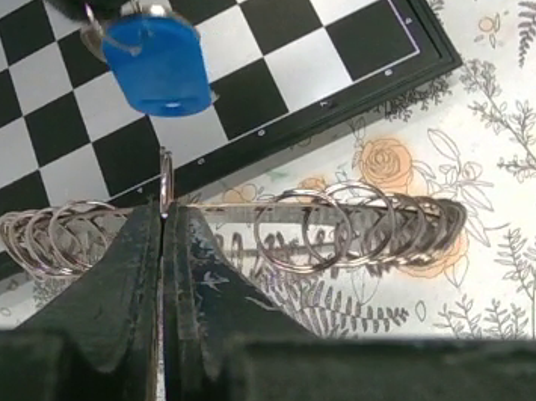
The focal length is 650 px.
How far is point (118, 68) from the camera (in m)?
0.146
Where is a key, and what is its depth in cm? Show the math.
Location: (157, 67)
Edges: (109, 69), (201, 45)
Size in the image = sqrt((201 - 109)^2 + (69 - 45)^2) = 95 px
Real size: about 2.1 cm
Distance from the camera = focal length * real size / size in the image = 650 * 2.1 / 95 = 14.4 cm
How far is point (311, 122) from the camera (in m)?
0.333
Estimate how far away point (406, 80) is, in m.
0.323
